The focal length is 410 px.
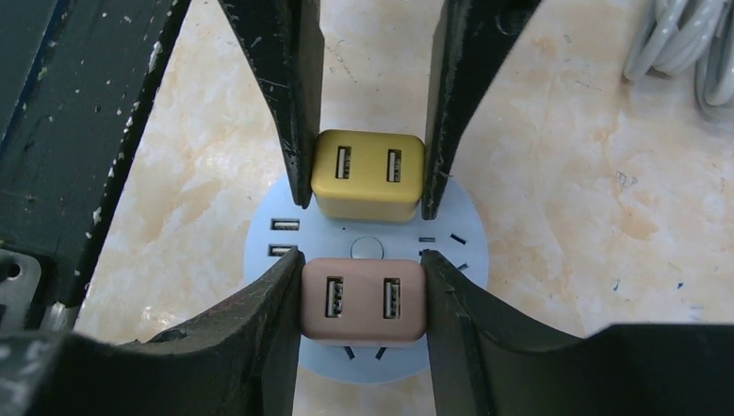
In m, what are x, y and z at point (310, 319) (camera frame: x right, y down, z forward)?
(-0.017, 0.034, 0.126)

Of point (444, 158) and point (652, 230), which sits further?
point (652, 230)

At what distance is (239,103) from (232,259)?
8.8cm

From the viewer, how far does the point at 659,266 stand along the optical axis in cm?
21.2

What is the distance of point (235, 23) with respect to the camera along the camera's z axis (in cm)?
10.1

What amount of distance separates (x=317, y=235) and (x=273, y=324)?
0.295 feet

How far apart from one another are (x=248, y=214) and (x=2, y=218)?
132mm

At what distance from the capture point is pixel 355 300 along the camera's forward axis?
0.127 metres

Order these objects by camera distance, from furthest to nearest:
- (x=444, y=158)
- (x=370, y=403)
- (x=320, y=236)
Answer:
(x=370, y=403), (x=320, y=236), (x=444, y=158)

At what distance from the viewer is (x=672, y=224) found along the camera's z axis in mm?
215

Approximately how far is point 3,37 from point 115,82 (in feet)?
0.223

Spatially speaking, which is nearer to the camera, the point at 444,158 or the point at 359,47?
the point at 444,158

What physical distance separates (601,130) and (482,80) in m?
0.154

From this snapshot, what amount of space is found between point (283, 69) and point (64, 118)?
191mm

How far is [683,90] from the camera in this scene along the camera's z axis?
22.5 cm

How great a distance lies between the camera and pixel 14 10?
237mm

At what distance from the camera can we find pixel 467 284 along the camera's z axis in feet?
0.360

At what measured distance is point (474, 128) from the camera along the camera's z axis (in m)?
0.225

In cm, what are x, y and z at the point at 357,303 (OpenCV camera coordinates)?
(-0.3, 3.0, 12.7)

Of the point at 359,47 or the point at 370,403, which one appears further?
the point at 359,47

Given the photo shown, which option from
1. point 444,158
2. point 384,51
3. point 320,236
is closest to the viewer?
point 444,158

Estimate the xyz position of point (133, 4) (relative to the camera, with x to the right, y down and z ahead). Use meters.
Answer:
(-0.137, -0.119, 0.240)

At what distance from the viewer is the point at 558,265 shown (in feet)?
0.701
